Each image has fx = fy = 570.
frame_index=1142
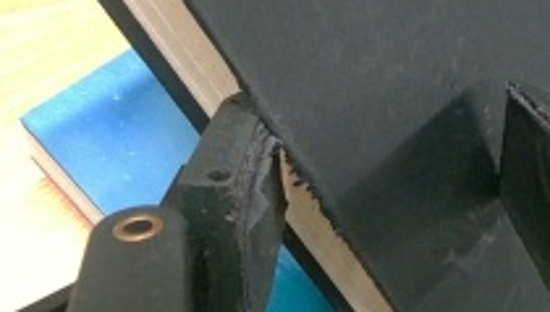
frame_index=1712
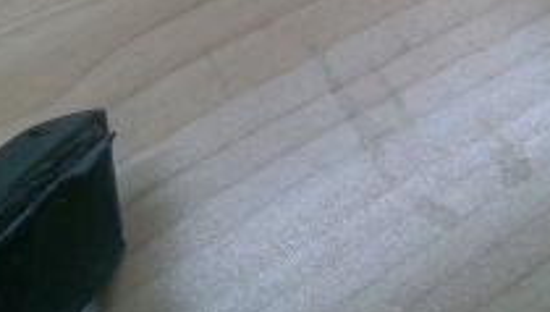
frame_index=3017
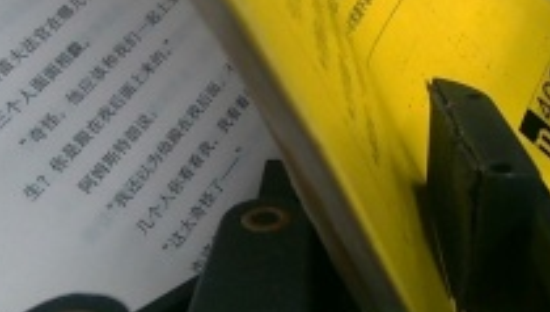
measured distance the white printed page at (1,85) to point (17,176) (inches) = 0.8
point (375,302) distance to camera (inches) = 2.9
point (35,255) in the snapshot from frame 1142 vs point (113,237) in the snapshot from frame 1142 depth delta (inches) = 5.2
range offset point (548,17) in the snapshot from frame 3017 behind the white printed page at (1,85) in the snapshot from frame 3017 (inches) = 1.7
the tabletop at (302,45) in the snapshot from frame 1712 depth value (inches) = 4.4
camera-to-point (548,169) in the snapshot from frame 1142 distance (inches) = 3.0
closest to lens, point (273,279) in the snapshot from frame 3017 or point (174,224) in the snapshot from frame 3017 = point (273,279) in the snapshot from frame 3017
